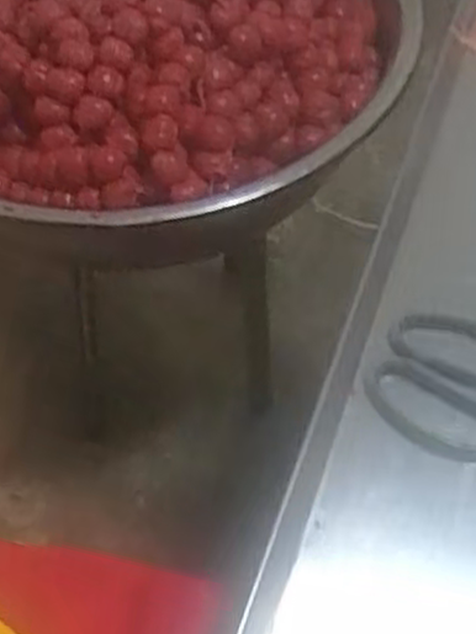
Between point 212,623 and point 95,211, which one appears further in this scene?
point 95,211

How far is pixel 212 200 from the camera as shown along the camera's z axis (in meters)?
0.830

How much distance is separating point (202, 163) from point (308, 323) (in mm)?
635

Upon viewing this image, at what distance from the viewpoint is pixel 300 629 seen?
485 mm

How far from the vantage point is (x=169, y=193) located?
851 millimetres

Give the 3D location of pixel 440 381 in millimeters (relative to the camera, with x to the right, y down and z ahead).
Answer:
(125, 40, 571)

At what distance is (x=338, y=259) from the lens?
1491 millimetres

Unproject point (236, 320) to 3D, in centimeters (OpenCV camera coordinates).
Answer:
(-0.4, 0.6, 146.8)

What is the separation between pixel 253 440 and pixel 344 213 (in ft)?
1.371

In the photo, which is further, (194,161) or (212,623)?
(194,161)

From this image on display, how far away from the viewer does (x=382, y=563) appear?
503 millimetres

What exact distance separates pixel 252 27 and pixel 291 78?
0.063 m

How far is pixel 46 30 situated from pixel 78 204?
0.612 ft

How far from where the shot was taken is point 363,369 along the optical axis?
22.25 inches

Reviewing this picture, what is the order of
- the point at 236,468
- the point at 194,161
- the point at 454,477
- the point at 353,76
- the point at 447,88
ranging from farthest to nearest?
the point at 236,468 → the point at 353,76 → the point at 194,161 → the point at 447,88 → the point at 454,477

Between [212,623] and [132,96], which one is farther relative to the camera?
[132,96]

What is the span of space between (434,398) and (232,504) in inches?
34.19

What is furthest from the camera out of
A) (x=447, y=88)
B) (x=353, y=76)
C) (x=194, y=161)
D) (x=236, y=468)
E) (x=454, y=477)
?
(x=236, y=468)

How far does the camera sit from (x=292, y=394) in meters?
1.450

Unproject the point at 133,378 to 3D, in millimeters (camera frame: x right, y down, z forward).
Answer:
(-166, 98, 1429)

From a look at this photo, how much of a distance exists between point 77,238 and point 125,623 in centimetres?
49.2

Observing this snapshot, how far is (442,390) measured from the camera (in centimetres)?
56.8

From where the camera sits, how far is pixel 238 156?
903mm
